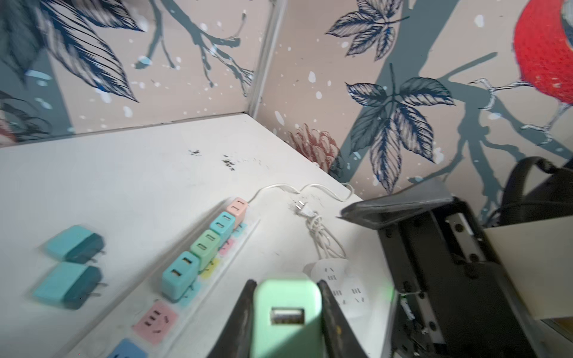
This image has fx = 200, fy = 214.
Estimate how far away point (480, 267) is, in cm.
12.8
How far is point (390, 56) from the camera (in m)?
0.54
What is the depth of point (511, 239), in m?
0.13
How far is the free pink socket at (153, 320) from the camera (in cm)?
23.3
